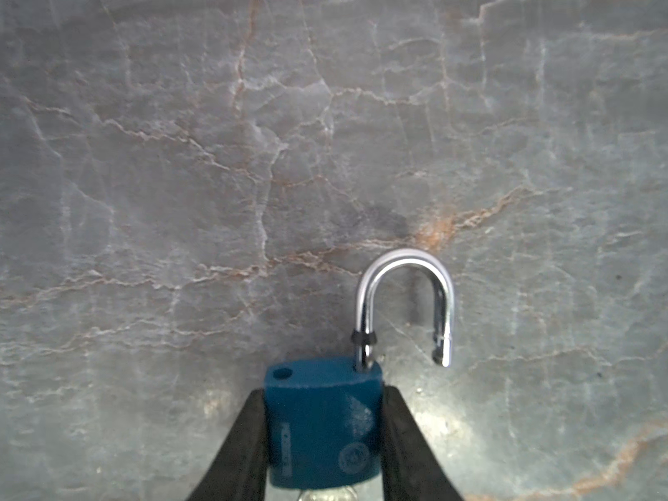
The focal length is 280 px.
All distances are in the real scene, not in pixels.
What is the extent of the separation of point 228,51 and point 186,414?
0.407 feet

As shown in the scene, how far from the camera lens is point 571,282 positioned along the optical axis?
0.365 feet

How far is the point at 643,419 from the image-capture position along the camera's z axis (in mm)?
118

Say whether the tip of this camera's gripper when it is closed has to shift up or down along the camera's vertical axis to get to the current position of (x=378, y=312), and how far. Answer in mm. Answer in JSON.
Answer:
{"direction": "up", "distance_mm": 28}

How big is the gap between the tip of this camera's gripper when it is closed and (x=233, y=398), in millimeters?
33

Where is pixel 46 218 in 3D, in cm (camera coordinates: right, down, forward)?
(-10.2, -1.1, 9.4)

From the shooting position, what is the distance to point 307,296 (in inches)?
4.08

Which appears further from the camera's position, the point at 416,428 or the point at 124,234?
the point at 124,234

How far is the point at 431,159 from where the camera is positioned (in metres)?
0.104

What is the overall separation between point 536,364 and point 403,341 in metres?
0.052

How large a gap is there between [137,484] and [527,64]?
8.03 inches

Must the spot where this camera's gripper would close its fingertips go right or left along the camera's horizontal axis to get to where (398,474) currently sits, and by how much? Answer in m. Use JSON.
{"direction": "right", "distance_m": 0.021}

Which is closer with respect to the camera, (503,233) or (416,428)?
(416,428)

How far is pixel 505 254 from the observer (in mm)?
108

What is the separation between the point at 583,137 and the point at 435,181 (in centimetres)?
5.7

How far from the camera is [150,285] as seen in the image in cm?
9.9

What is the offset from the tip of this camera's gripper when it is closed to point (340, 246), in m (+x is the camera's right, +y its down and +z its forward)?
(0.008, -0.051, 0.009)

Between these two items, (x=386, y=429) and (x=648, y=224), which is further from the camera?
(x=648, y=224)

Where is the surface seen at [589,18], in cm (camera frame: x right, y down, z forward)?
(9.1, -7.8, 10.5)

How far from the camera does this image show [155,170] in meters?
0.096

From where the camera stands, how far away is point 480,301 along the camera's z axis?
0.109m

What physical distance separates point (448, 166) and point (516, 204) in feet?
0.094

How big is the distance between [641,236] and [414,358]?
9.5cm

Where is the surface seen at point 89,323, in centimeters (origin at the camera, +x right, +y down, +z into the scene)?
(-8.9, 2.5, 9.8)

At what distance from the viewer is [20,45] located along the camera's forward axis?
90 mm
